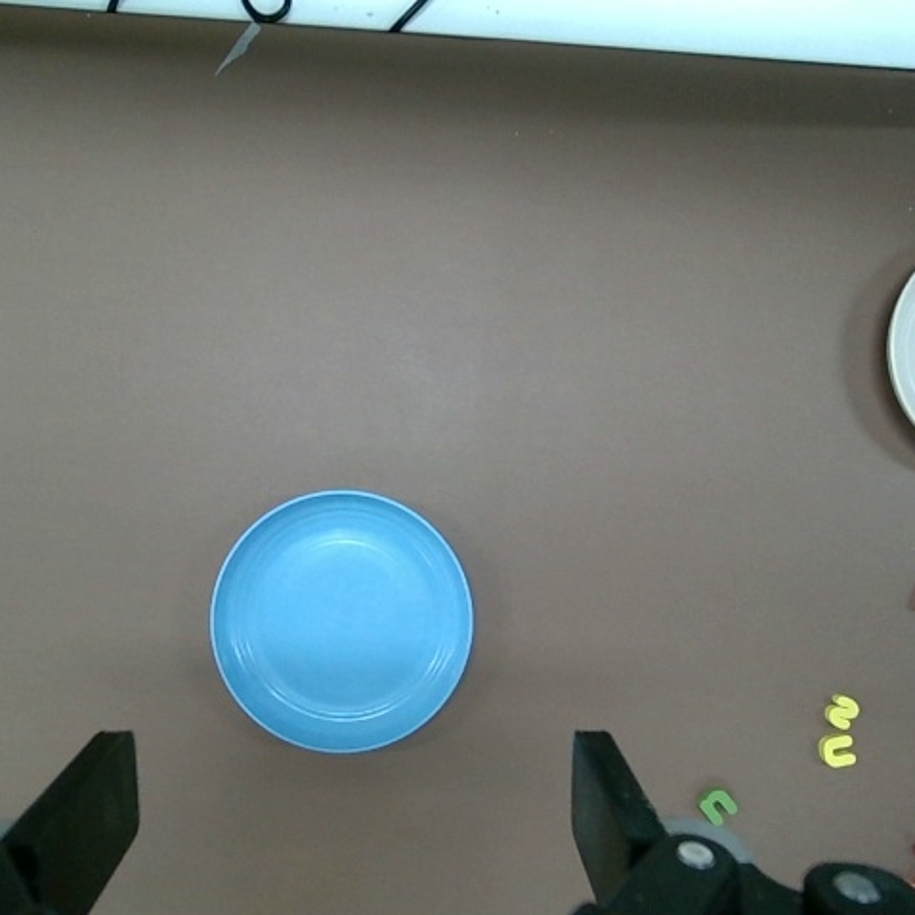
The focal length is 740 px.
Is it a move to the right to line the TCP up with the blue plate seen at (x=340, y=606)?
No
Forward distance along the gripper's axis, fingertips to the blue plate? Reply in plain English.
40.5 centimeters forward.
